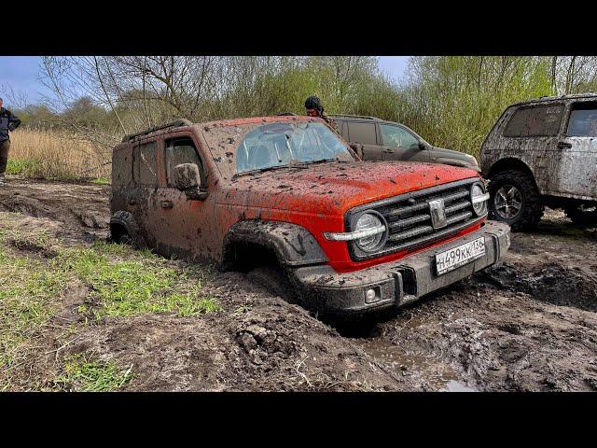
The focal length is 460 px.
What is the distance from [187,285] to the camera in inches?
150

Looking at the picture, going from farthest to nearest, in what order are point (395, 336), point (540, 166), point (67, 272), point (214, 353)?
point (540, 166)
point (67, 272)
point (395, 336)
point (214, 353)

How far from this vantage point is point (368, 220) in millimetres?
3184

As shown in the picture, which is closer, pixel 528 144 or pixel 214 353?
pixel 214 353

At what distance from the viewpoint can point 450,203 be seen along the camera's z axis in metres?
3.75

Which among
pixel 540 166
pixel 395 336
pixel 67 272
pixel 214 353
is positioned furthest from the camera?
pixel 540 166

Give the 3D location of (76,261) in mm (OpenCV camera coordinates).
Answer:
(-2189, 372, 4520)

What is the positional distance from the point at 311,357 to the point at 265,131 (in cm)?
244

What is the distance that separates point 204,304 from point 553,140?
581 centimetres

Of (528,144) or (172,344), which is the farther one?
(528,144)

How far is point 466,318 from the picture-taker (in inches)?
144

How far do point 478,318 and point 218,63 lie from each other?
44.1 feet

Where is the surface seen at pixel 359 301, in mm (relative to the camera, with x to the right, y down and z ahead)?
(396, 498, 2975)

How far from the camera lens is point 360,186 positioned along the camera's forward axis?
129 inches

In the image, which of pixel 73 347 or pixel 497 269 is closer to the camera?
pixel 73 347

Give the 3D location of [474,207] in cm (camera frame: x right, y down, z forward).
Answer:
(152, -14, 398)

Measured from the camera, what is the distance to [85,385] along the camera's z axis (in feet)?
7.77

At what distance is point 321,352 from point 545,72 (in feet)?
46.5

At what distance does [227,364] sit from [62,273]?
2.35 meters

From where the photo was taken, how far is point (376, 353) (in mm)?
3236

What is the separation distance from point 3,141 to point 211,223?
11781 mm

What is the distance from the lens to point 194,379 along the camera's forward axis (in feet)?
8.04

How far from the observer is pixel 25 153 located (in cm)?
1580
